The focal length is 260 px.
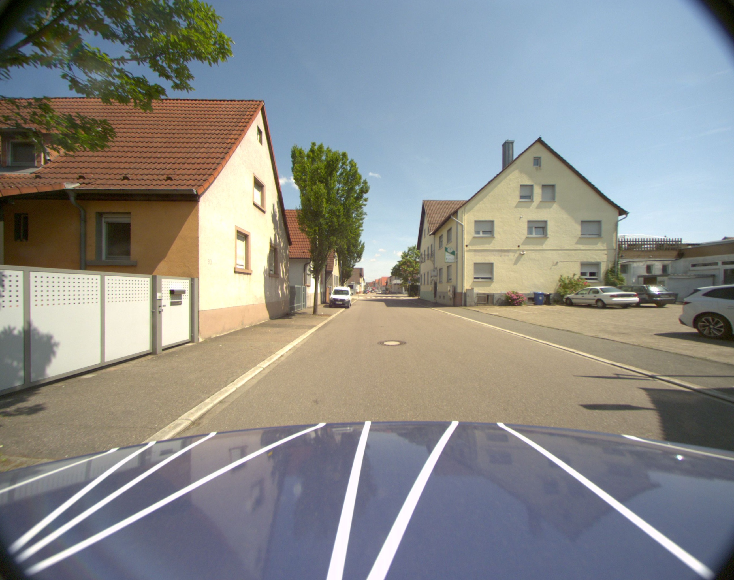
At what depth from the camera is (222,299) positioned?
325 inches

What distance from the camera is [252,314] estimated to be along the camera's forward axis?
1033 cm

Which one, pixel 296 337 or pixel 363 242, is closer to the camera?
pixel 296 337

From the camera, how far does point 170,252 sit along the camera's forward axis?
6954 mm

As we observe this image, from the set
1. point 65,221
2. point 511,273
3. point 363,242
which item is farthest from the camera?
point 363,242

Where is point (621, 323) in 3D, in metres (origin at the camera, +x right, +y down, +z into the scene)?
(10.97, 1.32, 11.17)

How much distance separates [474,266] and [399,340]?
1611 cm

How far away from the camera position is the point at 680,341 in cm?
767

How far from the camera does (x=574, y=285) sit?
20286mm

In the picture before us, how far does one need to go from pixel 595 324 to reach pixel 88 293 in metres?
16.0

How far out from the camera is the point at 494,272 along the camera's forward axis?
70.7 ft

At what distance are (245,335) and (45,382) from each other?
5171 mm

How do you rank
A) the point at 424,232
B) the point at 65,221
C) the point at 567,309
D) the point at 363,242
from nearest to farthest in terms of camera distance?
1. the point at 65,221
2. the point at 567,309
3. the point at 363,242
4. the point at 424,232

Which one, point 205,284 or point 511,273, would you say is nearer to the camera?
point 205,284

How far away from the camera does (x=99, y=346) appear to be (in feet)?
15.1

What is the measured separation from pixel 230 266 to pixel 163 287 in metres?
2.81

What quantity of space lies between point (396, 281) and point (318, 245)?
68041 millimetres

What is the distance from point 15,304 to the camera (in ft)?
11.4

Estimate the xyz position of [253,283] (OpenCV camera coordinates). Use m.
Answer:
(-4.63, -0.39, 10.38)

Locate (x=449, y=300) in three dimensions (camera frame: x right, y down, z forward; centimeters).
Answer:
(757, 70, 2396)

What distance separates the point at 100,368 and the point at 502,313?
17.7 m

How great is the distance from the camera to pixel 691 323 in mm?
7852
